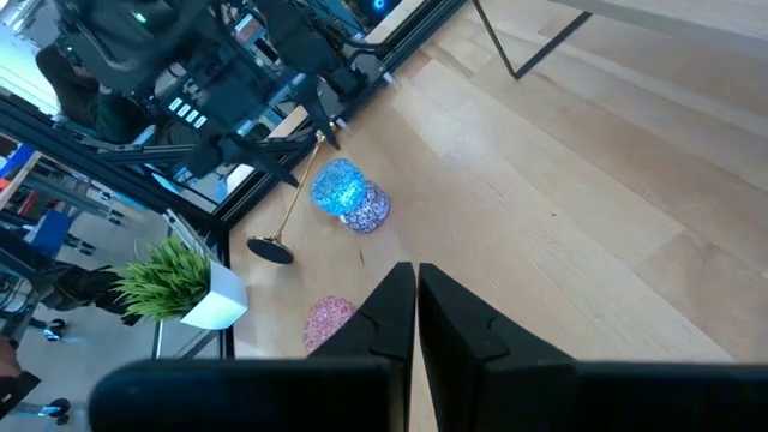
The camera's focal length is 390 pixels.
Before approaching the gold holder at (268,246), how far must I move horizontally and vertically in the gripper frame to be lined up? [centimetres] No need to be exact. left: 16, down: 17
